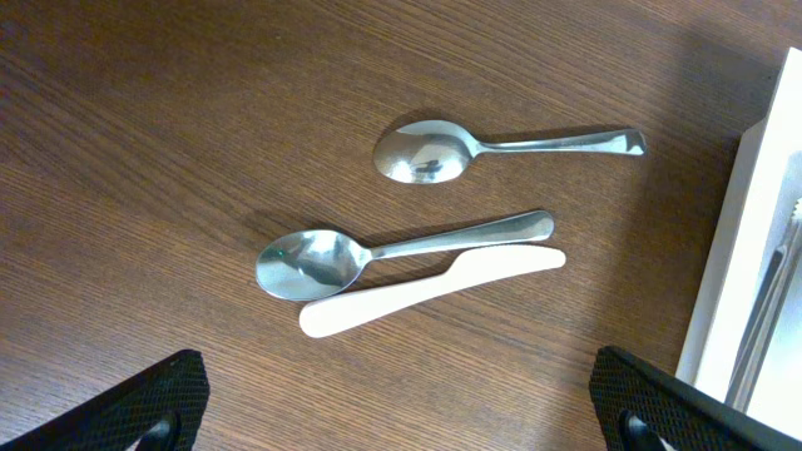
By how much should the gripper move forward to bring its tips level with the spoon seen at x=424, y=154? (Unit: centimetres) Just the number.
18.8
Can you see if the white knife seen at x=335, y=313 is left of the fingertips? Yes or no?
Yes
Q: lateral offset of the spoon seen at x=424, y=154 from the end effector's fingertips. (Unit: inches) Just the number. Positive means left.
-0.6
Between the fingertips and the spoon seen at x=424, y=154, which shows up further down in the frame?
The fingertips
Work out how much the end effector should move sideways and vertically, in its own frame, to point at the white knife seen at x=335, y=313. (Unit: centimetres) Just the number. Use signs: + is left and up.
[4.0, -8.4]
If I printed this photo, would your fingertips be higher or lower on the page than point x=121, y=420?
Higher
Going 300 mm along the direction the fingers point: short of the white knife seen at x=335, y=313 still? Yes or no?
No
